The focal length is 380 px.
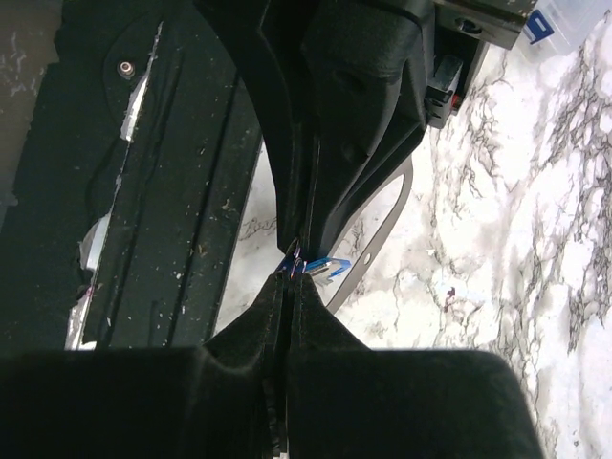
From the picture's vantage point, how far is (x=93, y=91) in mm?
264

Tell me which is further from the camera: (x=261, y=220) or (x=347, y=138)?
(x=261, y=220)

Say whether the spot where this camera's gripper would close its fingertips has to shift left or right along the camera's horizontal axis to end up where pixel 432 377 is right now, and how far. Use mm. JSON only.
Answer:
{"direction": "right", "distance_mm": 17}

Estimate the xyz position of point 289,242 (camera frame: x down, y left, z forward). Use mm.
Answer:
(4, 9, 165)

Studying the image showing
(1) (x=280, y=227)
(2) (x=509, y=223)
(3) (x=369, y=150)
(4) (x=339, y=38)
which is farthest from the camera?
(2) (x=509, y=223)

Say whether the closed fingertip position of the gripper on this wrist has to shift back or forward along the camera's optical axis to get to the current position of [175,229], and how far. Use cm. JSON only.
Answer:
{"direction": "forward", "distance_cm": 13.9}

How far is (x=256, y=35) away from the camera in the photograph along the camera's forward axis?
8.7 centimetres

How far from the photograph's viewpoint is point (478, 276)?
0.366 m

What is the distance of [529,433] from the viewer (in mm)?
31

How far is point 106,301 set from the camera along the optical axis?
0.273 meters

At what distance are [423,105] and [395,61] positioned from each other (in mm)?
57

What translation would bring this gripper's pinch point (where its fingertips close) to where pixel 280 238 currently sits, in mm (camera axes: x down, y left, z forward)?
(-17, 7, 18)

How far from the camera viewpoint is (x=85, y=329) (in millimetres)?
268

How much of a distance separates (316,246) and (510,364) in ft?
1.081

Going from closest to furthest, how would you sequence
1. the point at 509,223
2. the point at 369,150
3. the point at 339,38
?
the point at 339,38 → the point at 369,150 → the point at 509,223

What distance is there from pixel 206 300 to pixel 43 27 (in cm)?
22.4

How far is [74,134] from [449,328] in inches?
13.96

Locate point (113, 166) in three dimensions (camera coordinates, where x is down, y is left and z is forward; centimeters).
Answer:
(-4.7, 14.1, 26.9)

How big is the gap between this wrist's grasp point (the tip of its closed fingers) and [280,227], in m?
0.026

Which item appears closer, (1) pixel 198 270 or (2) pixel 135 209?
(2) pixel 135 209

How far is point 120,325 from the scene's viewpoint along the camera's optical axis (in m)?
0.277

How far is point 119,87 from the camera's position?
26.8 cm

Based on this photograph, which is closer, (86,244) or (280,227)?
(280,227)

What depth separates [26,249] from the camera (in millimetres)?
255

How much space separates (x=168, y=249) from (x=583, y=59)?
18.17 inches

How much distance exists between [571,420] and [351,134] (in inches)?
18.59

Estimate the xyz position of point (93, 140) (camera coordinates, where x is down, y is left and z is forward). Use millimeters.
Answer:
(-66, 154, 265)
